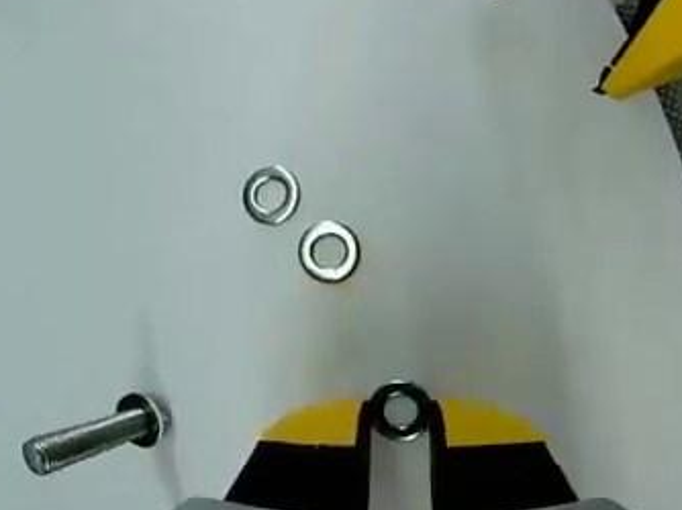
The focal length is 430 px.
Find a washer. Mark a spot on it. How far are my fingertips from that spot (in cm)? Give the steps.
Where the fingertips would meet: at (382, 376), depth ≈ 12.4 cm
Washer: at (329, 229), depth ≈ 13.9 cm
Forward = object depth − fingertip depth = 13.9 − 12.4 = 1.5 cm
Right of the fingertips ≈ -1.7 cm
Down from the fingertips ≈ -4.4 cm
Distance = √(forward² + right² + down²) = √(1.5² + (-1.7)² + (-4.4)²) = 4.9 cm
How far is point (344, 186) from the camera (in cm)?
14.3
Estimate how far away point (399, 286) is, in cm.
13.5
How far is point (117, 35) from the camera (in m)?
0.162
